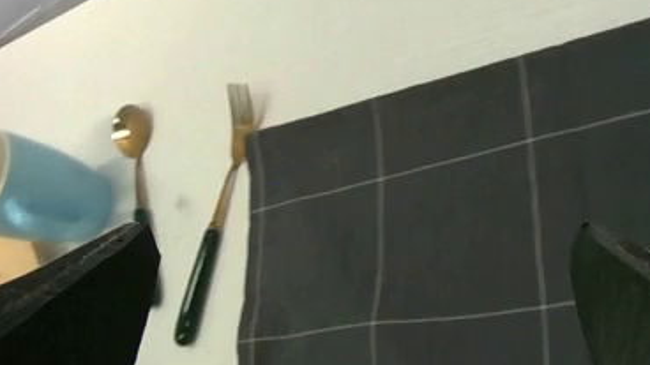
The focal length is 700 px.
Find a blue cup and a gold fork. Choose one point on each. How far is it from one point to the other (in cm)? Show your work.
Blue cup: pixel (18, 187), depth ≈ 51.2 cm
Gold fork: pixel (195, 300), depth ≈ 48.8 cm
Difference in the image plane ≈ 15.7 cm
Depth difference = 51.2 − 48.8 = 2.4 cm
Distance = √(difference in the image plane² + depth difference²) = √(15.7² + 2.4²) = 15.9 cm
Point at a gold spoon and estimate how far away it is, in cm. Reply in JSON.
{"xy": [131, 126], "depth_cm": 58.5}
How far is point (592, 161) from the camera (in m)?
0.35
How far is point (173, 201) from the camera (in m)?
0.54
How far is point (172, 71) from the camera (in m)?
0.60
